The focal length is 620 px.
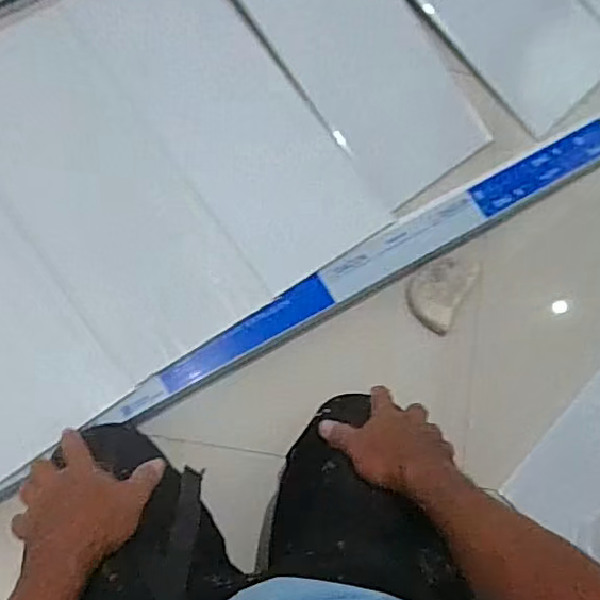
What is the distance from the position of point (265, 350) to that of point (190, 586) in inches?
14.52

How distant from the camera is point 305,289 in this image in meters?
0.818

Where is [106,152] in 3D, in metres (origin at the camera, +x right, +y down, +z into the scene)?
(-0.251, -0.179, 0.826)

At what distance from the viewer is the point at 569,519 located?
0.833 metres

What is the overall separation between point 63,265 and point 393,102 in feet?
1.711

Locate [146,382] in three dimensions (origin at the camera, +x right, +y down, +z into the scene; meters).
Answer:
(-0.188, 0.103, 0.732)

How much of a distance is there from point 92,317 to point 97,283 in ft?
0.139

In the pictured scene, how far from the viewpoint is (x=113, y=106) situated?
855 mm

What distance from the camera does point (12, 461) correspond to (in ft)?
2.207

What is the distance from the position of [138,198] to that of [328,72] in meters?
0.336

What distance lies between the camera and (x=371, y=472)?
57.2 cm

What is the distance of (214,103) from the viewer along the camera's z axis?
0.902m

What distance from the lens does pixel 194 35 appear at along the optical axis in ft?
3.022

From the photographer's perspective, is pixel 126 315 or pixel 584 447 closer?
pixel 126 315

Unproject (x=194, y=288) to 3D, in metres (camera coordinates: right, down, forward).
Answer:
(-0.135, -0.008, 0.780)

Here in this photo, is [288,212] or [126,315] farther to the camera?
[288,212]

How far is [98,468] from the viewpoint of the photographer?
1.846 ft

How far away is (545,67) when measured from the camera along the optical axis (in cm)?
105.3

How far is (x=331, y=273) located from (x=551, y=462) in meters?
0.399

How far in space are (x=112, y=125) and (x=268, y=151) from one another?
0.207 meters

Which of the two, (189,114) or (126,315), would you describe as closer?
(126,315)
